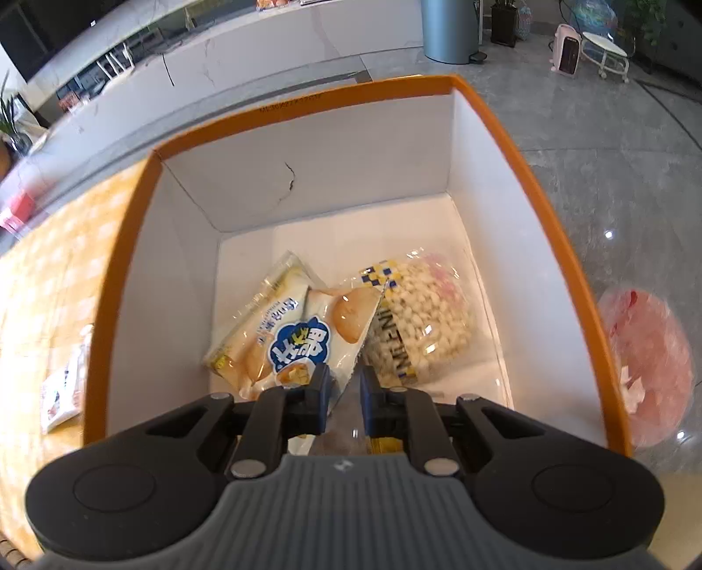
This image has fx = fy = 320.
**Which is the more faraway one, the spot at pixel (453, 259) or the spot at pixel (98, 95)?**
The spot at pixel (98, 95)

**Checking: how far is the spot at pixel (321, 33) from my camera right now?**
Approx. 108.7 cm

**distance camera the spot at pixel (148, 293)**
Approx. 17.1 cm

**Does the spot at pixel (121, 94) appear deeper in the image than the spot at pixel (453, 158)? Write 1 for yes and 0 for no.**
1

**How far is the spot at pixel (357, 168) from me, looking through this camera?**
Approx. 22.7 cm

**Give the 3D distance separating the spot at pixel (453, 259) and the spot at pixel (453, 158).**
Approx. 7.5 cm

